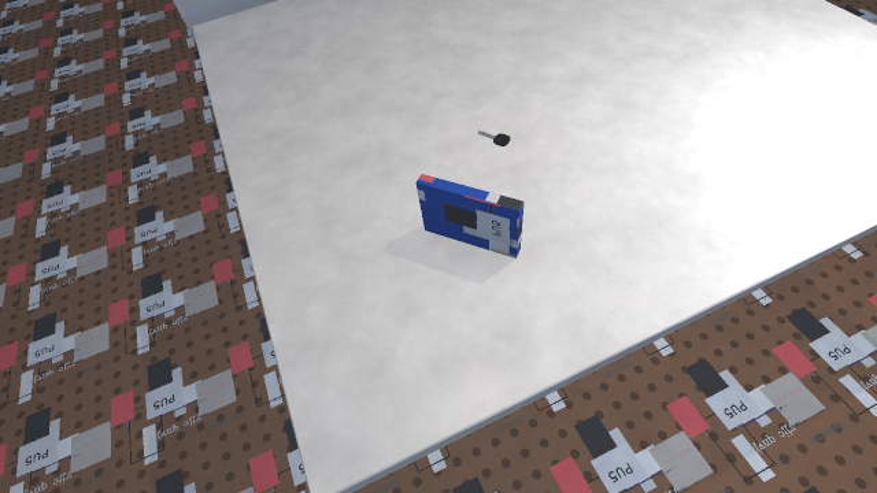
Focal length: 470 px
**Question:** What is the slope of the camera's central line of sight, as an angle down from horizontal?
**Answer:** ~54 deg

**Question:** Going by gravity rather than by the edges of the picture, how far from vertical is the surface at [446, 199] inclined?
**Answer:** ~0 deg

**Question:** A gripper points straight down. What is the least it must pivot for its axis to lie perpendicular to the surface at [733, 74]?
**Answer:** ~0 deg

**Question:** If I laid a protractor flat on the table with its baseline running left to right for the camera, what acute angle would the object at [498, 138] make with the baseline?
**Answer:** ~33 deg

